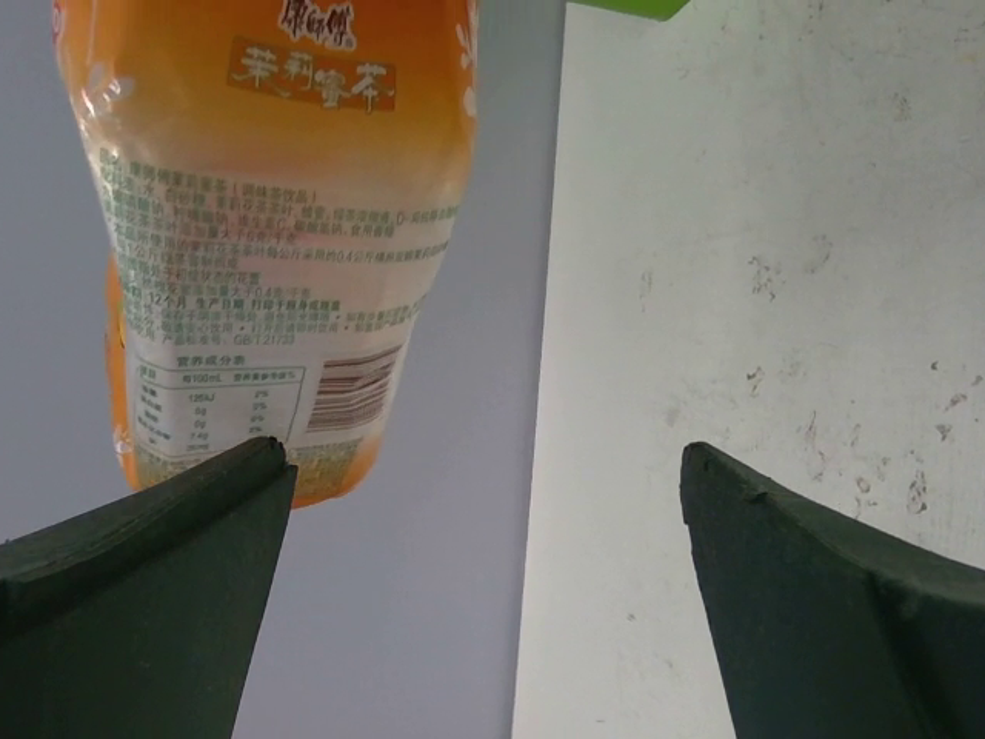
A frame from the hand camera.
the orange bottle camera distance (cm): 9.8
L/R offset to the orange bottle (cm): 2.9 left
